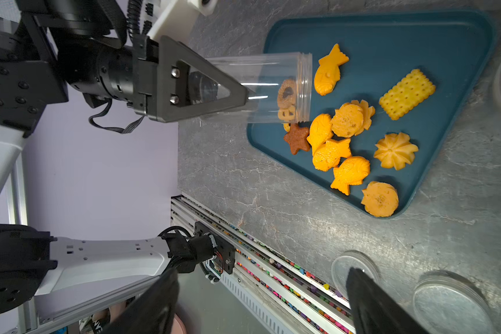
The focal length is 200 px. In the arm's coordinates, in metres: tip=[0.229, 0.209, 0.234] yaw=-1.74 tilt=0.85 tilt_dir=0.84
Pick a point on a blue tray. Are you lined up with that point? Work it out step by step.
Blue tray: pixel (444, 43)
Spot straight below the gripper: (380, 207)
Offset right in the image ≈ 0.052 m
Offset up in the image ≈ 0.173 m
Image right, in the arm's axes = (cos(yaw), sin(yaw)) = (cos(-1.74), sin(-1.74)) = (-0.168, -0.986)
Image up, in the arm's axes = (-sin(yaw), cos(yaw)) = (0.986, -0.168)
Move = offset right × image right + offset up × image up = 0.052 × (-0.168, -0.986) + 0.173 × (0.986, -0.168) = (0.162, -0.080) m
Goal = tip + move = (0.229, 0.209) + (0.162, -0.080) = (0.391, 0.129) m
Length of the move = √(0.162² + (-0.080)²) = 0.181 m
Lined up (within 0.02 m)? 0.181 ≥ 0.02, so no
